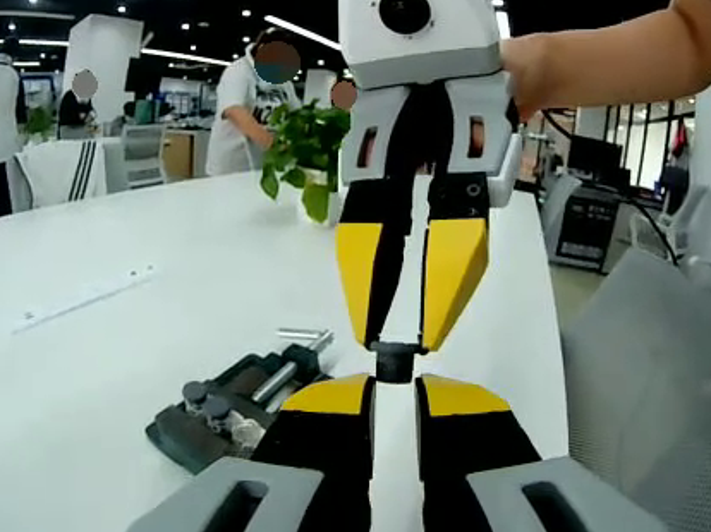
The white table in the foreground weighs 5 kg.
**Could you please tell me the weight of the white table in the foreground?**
It is 5 kg.

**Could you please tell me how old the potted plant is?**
I'm sorry, but the plant's age can't be told from this photo.

**Please determine how far apart the point at pixel x=303, y=148 and point x=119, y=169 are.**
28.2 inches

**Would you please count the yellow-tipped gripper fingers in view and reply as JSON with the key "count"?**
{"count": 4}

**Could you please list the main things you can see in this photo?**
I can see two grippers with yellow and black fingers, a small dark cylindrical part, a dark tray-like holder with metal parts, a white table, a leafy plant, chairs and some people in an office.

